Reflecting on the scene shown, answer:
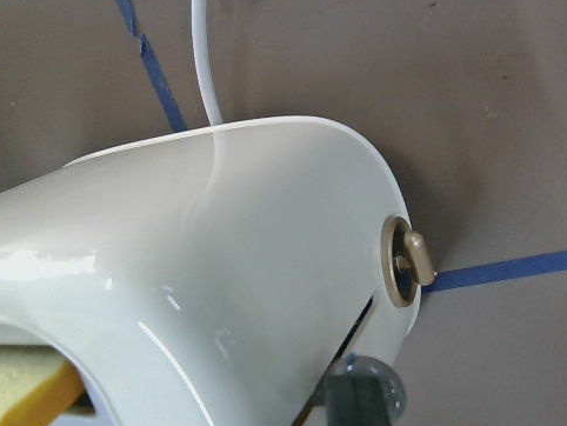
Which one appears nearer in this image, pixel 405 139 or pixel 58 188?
pixel 58 188

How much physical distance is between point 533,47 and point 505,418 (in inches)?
7.56

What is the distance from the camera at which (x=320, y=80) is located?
26.4 centimetres

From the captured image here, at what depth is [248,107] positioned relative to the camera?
28.7cm

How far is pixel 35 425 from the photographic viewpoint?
16.6 cm

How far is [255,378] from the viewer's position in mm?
146

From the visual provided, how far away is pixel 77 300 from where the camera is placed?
14.7 cm

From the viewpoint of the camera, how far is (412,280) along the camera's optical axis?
232mm

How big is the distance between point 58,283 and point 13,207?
79 millimetres

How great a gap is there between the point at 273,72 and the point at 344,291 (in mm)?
132

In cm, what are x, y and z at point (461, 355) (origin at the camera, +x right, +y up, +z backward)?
(9.4, -7.6, -28.6)

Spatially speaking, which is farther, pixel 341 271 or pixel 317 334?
pixel 341 271

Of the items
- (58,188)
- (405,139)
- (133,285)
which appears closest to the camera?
(133,285)

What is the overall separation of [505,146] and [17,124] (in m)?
0.302

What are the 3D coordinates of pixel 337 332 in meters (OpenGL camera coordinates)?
(0.018, -0.039, -0.178)

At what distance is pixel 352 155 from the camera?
0.765 feet

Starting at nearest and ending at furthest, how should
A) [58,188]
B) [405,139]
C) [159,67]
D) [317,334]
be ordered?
[317,334] < [58,188] < [405,139] < [159,67]

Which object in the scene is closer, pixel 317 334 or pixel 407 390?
pixel 317 334

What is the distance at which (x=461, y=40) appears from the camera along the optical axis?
0.231m

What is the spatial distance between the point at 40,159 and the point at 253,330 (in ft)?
0.898

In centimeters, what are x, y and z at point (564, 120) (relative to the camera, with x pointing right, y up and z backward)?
(11.8, 3.9, -22.5)

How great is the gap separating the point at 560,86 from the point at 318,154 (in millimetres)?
104

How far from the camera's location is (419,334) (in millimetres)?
292
